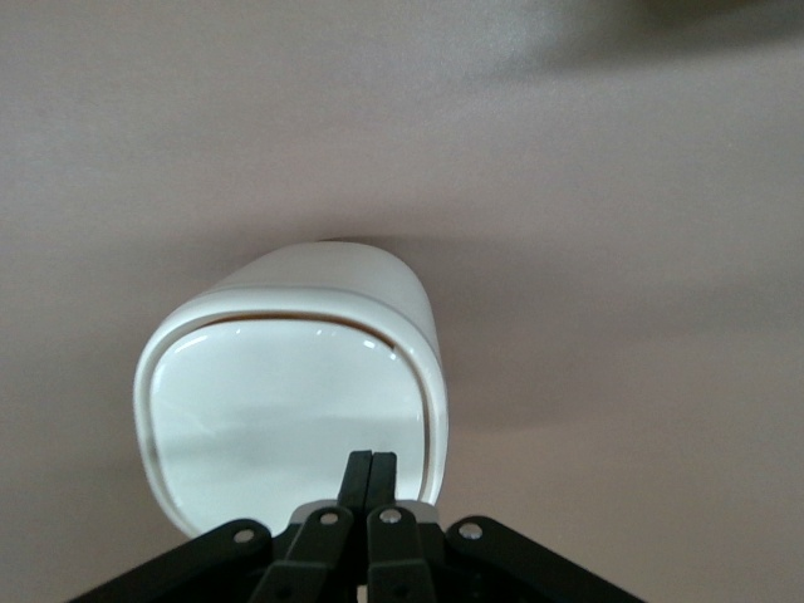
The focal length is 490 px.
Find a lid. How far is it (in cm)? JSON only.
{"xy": [260, 405], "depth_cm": 18.9}
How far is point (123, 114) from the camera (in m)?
0.284
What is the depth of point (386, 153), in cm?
28.6
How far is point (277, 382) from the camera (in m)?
0.184
